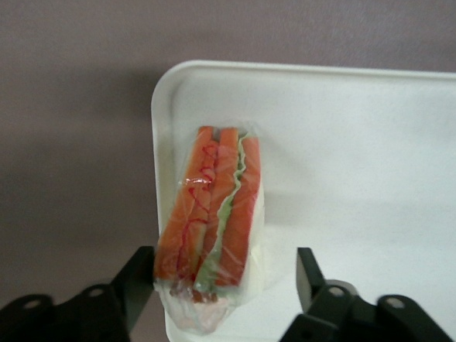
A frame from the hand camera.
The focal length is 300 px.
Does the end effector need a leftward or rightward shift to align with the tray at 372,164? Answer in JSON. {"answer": "right"}
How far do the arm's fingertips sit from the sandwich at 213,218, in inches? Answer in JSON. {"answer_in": 1}
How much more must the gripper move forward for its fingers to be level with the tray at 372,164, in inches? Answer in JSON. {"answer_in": 3}
